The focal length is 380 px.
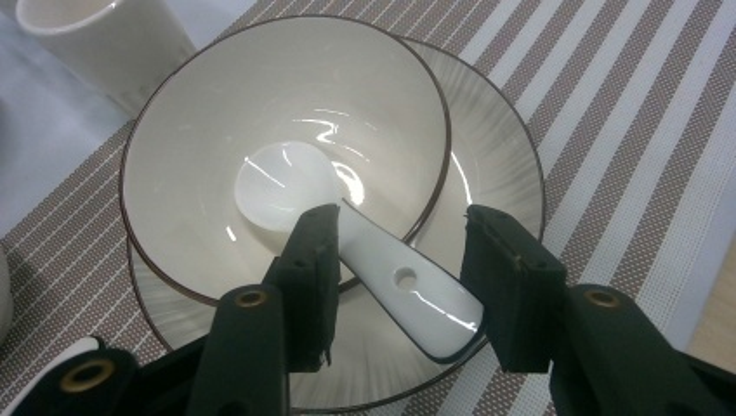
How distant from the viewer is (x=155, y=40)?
0.645 ft

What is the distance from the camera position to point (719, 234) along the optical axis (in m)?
0.170

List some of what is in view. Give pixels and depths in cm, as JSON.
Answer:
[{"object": "glossy white ceramic soup spoon", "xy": [348, 234], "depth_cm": 9.7}]

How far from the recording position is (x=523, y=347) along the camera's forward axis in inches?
2.88

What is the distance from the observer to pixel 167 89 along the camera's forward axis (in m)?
0.143

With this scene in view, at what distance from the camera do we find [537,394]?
0.498 ft

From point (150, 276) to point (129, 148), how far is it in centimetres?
5.8

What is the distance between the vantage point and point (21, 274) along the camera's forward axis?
200mm

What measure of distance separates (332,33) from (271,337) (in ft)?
0.421

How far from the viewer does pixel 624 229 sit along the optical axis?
0.575 ft

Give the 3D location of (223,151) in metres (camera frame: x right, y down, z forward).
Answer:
(-0.064, -0.025, 0.167)

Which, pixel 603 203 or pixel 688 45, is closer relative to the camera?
pixel 603 203

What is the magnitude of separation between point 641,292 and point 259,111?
18.6 centimetres

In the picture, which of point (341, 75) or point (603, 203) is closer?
point (341, 75)

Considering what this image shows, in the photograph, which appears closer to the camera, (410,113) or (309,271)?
(309,271)

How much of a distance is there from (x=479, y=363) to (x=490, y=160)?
0.300ft

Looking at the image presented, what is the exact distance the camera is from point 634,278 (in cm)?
16.6

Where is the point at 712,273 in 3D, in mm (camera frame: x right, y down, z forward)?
(151, 28, 164)
